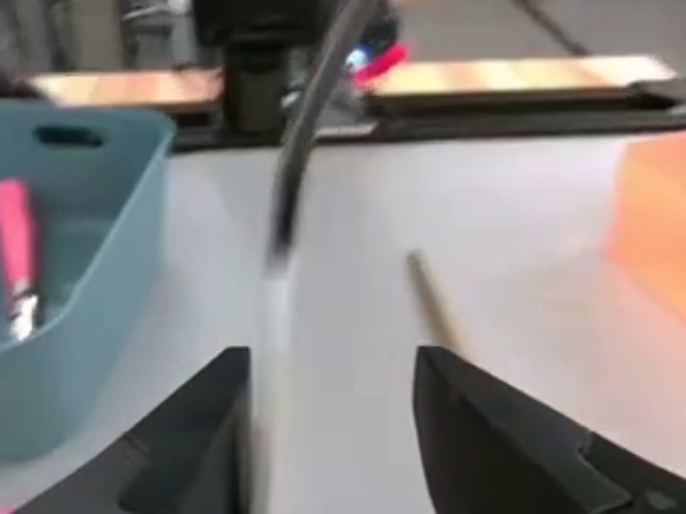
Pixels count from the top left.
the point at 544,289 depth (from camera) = 402 millimeters
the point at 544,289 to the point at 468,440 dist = 330 millimeters
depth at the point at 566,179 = 501 millimeters
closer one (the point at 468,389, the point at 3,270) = the point at 468,389
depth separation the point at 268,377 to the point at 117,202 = 87 millimeters
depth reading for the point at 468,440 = 87 millimeters
